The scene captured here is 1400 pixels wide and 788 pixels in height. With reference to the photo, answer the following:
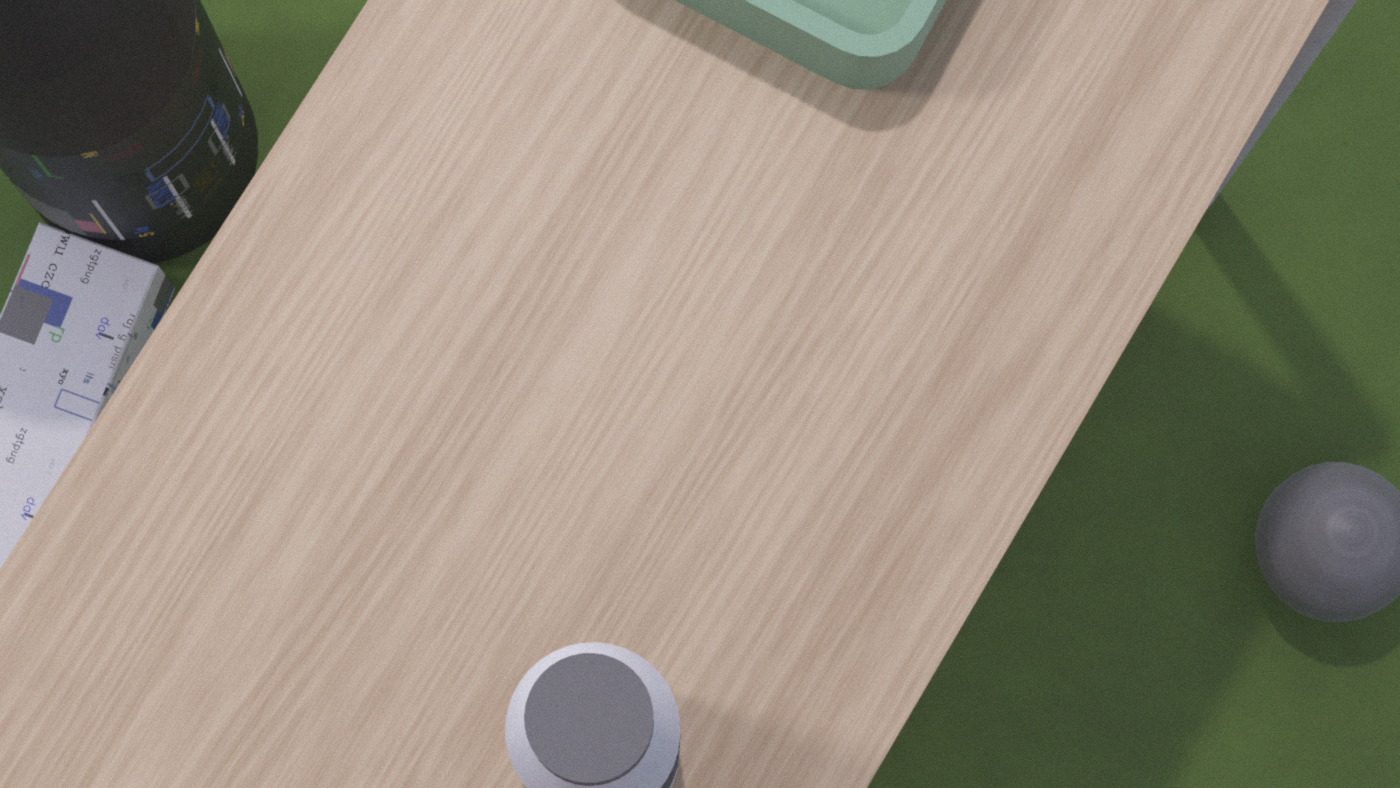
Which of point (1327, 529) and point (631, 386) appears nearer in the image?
point (631, 386)

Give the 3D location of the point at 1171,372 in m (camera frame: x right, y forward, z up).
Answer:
(0.173, 1.140, 0.008)

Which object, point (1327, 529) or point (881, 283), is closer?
point (881, 283)

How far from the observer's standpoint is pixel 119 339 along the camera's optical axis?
109.8 cm

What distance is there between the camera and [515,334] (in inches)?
33.77

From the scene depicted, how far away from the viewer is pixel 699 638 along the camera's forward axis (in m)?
0.843

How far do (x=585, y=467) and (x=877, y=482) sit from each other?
80 mm

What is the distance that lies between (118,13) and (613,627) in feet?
0.786

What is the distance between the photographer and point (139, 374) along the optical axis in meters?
0.855

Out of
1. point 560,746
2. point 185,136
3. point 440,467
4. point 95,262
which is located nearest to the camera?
point 560,746

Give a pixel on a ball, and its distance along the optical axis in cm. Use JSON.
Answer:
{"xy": [1332, 542], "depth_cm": 107.3}

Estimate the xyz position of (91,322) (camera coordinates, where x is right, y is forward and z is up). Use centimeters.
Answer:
(-21.5, 109.9, 2.5)

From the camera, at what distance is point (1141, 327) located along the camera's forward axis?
1143 mm

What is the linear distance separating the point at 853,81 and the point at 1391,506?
31.9cm

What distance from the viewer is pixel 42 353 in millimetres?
1097

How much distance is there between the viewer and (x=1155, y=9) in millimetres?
876

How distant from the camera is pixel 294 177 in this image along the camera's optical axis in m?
0.865

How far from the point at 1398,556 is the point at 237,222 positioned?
0.441m
